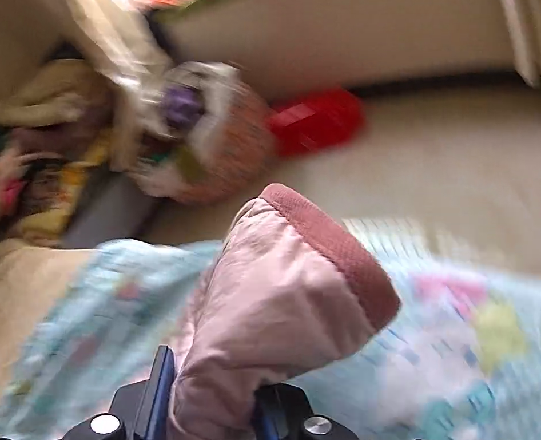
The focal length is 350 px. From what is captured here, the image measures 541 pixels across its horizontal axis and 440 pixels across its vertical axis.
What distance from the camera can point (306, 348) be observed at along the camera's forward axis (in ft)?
0.289

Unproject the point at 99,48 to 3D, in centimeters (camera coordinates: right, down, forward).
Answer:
(-62.5, -70.0, 114.5)

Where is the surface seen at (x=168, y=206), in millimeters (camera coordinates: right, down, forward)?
(-425, -63, 1432)

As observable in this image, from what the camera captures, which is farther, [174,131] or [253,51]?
[253,51]

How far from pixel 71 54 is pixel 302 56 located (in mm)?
1102

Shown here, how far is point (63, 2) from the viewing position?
1.052 metres

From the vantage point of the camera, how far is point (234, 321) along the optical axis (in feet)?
0.297

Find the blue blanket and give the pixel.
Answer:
(526, 382)

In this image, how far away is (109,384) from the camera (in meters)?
0.231

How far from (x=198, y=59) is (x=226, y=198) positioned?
691 mm

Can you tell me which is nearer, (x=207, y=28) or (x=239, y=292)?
(x=239, y=292)

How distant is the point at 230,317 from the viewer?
0.092 meters

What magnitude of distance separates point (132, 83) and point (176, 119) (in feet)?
0.991

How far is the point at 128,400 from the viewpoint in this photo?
0.264ft

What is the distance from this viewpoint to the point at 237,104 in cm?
112.6

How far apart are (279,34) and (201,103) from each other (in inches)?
16.22

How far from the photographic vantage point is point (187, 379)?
8.9 cm
